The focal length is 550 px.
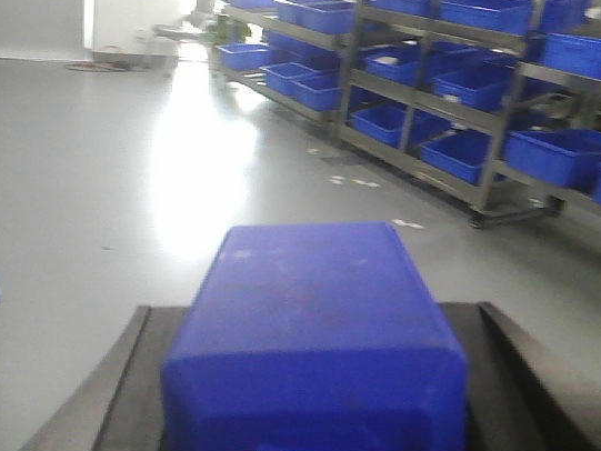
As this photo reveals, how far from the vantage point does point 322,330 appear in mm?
82

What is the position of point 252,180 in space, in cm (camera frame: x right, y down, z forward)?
(-26.5, -25.0, 302.4)

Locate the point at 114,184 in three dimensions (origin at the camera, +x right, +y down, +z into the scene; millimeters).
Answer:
(-895, -198, 2674)

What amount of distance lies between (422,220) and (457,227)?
6.50 inches

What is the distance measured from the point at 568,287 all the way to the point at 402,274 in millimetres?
2515

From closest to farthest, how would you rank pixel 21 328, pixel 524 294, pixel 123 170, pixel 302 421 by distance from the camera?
pixel 302 421 → pixel 21 328 → pixel 524 294 → pixel 123 170

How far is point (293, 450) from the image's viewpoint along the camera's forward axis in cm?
7.2

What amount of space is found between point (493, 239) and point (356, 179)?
80.4 cm

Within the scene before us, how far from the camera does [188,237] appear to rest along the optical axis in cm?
240.0

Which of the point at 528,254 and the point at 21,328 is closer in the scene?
the point at 21,328

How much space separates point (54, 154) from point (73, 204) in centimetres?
66.9

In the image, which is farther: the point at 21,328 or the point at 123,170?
the point at 123,170

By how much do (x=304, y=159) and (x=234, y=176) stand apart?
45.2 centimetres

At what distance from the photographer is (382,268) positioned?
9.9cm

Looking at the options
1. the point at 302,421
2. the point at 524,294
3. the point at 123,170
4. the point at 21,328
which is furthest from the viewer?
the point at 123,170

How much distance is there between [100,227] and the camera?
7.428 feet

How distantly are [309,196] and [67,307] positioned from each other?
1.380m

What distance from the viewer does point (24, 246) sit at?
2096mm

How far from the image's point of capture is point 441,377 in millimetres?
74

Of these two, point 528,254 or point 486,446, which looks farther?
point 528,254

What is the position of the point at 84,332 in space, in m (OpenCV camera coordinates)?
(-0.661, 0.327, 1.738)

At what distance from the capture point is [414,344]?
0.077 metres

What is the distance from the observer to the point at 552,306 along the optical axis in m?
2.195
